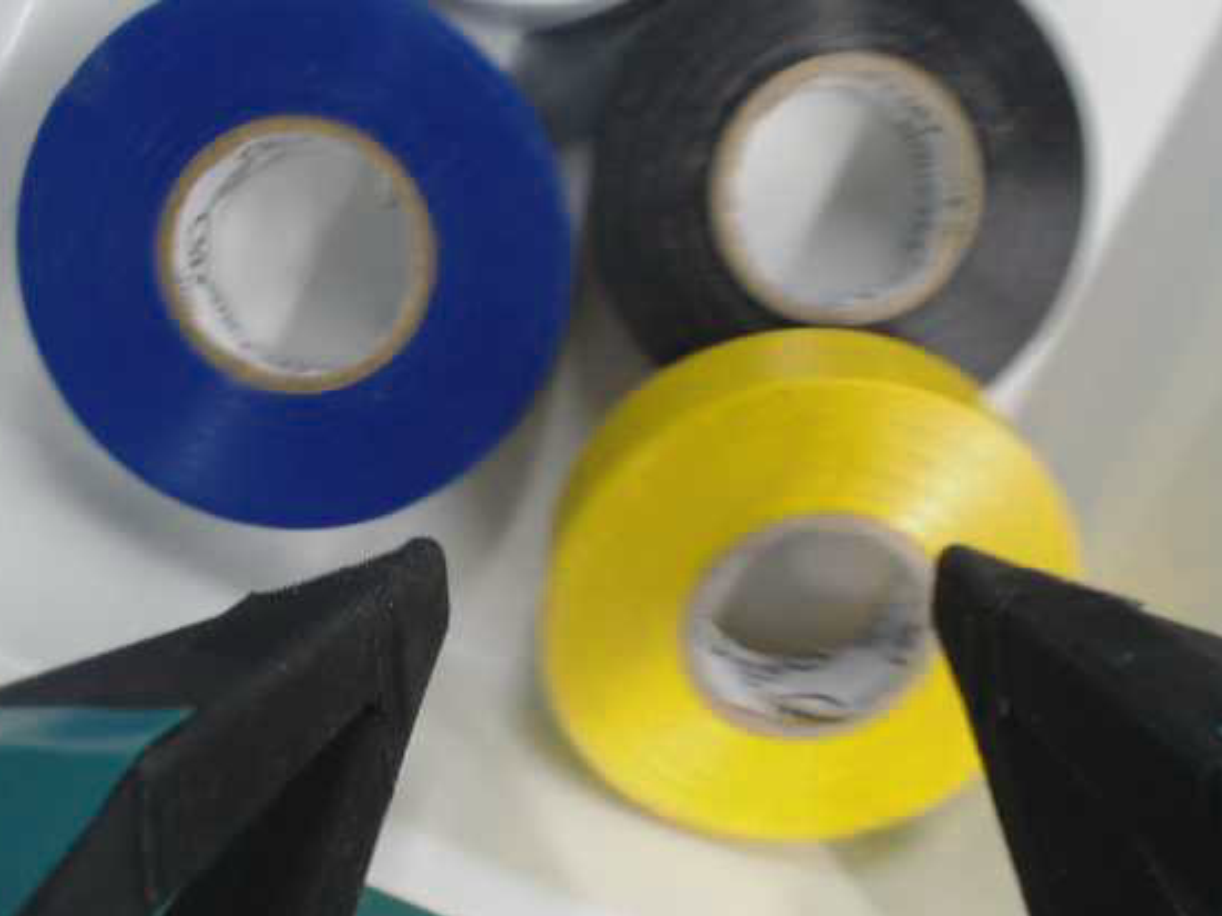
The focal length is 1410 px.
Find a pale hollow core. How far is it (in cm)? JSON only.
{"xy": [812, 619], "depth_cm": 21.0}
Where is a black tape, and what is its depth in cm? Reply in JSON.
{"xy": [704, 54], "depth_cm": 18.7}
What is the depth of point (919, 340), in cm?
19.6
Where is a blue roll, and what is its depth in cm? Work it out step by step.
Location: (249, 449)
Edge pixels: (21, 263), (571, 263)
Apparent size = 571 − 21 = 550 px
Real size ≈ 7.6 cm
Distance = focal length × real size ÷ apparent size = 1410 × 7.6 ÷ 550 = 19.5 cm
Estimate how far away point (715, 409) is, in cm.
17.5
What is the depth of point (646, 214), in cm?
19.0
